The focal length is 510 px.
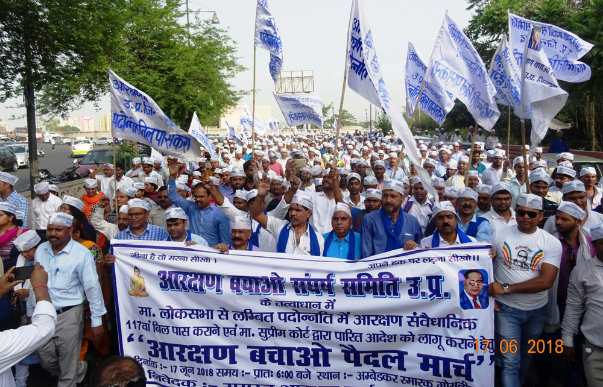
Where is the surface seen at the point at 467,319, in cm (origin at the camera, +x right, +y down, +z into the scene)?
(140, 106, 428)

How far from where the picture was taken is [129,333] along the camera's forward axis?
15.4 feet

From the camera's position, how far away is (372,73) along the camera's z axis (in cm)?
611

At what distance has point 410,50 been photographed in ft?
31.6

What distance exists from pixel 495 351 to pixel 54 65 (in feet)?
32.2

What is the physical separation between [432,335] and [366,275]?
75 centimetres

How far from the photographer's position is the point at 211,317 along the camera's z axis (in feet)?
15.1

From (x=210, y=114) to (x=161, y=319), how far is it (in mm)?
22636

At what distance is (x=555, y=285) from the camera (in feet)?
15.3

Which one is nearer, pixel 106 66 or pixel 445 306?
pixel 445 306

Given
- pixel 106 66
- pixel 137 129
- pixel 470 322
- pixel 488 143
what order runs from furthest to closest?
pixel 488 143
pixel 106 66
pixel 137 129
pixel 470 322

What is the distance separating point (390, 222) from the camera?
5516 mm

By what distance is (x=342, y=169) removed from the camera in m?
8.91

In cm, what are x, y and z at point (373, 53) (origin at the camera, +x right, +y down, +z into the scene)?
(90, -174, 635)

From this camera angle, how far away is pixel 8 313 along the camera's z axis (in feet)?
14.2

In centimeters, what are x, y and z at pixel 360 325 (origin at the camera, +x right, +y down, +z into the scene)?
(51, 115, 443)

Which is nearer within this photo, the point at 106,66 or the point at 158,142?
the point at 158,142

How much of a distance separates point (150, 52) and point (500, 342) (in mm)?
18677

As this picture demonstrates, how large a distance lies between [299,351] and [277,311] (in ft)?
1.31

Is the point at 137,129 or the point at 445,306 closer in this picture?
the point at 445,306

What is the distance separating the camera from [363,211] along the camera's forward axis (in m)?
6.34

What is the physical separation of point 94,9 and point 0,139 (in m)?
64.4

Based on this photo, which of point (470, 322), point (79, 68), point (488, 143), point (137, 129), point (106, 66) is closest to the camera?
point (470, 322)
